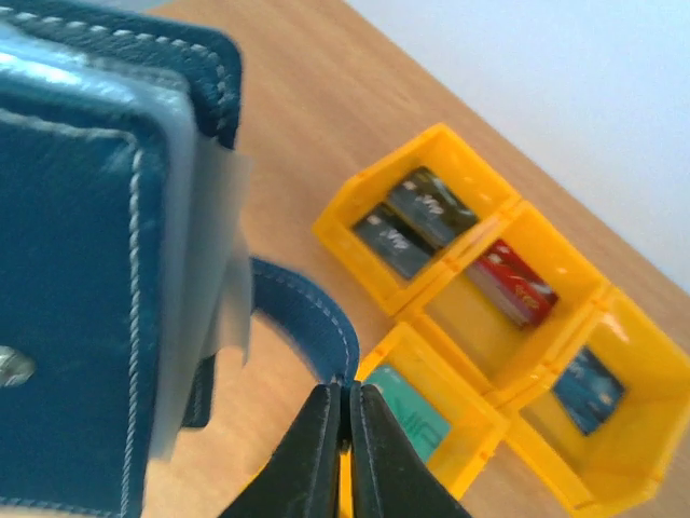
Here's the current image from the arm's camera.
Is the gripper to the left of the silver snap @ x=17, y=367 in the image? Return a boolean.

false

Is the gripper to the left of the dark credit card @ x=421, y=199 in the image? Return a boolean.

true

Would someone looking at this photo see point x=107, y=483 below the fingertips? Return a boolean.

true

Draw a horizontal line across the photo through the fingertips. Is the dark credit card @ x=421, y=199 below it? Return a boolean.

false

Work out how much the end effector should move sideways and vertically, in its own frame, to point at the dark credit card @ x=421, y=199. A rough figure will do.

right 8 cm, down 8 cm

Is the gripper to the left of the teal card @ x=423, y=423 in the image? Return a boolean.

true

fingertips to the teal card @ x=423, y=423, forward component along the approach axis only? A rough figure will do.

21 cm

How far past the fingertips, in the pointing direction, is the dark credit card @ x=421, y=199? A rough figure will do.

38 cm

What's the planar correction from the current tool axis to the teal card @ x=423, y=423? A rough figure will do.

right 7 cm, down 24 cm

